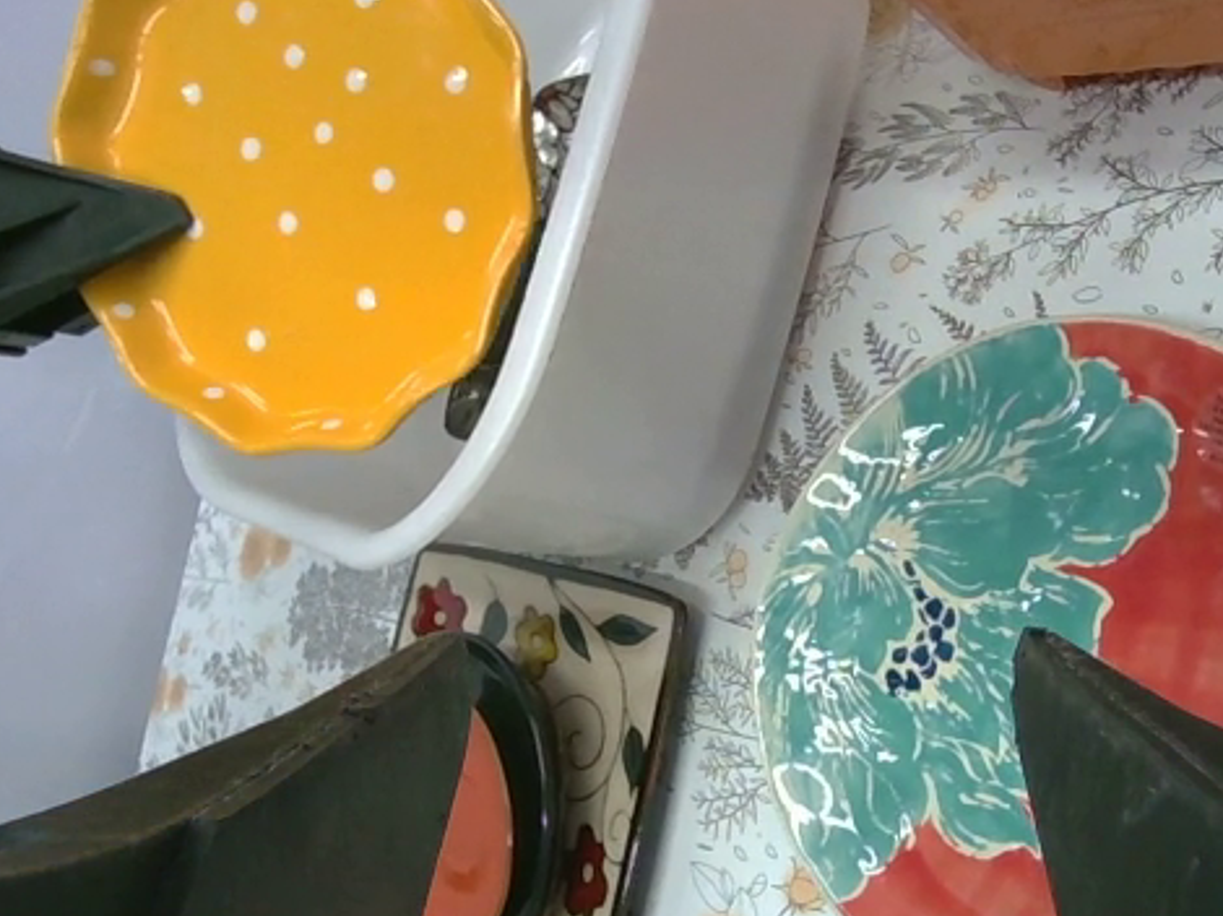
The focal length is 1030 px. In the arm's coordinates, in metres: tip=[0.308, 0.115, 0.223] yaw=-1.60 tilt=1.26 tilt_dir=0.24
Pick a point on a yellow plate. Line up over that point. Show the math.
Yellow plate: pixel (295, 58)
Spot straight below the gripper: (1195, 744)
Error right in the picture ≈ -0.212 m
Error up in the picture ≈ 0.232 m
Picture right, in the arm's axes = (cos(yaw), sin(yaw)) = (cos(-1.60), sin(-1.60)) = (-0.029, -1.000)
Picture up, in the arm's axes = (-sin(yaw), cos(yaw)) = (1.000, -0.029)
Move = error right × picture right + error up × picture up = -0.212 × (-0.029, -1.000) + 0.232 × (1.000, -0.029) = (0.238, 0.205) m
Target = tip + move = (0.308, 0.115) + (0.238, 0.205) = (0.546, 0.320) m
Distance to move = √(0.238² + 0.205²) = 0.314 m
Lined up to begin with (within 0.02 m)? 0.314 ≥ 0.02, so no
